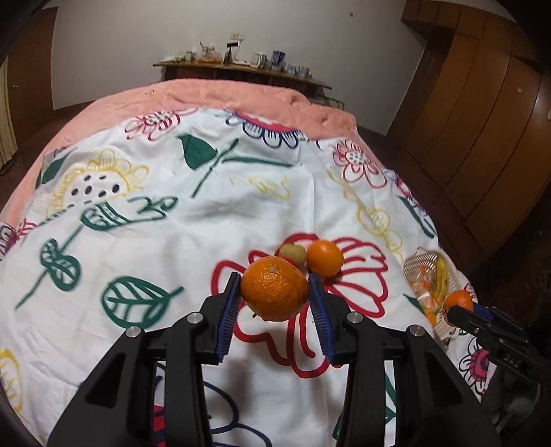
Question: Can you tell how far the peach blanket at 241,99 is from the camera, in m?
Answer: Looks like 0.745 metres.

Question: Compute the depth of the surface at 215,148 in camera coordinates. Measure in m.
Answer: Its depth is about 0.383 metres.

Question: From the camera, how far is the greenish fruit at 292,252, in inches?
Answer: Close to 8.4 inches.

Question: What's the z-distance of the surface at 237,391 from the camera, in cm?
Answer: Approximately 11.4 centimetres.

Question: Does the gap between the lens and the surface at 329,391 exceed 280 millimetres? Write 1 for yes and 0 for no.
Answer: 0

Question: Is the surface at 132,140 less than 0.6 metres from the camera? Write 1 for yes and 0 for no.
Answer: 1

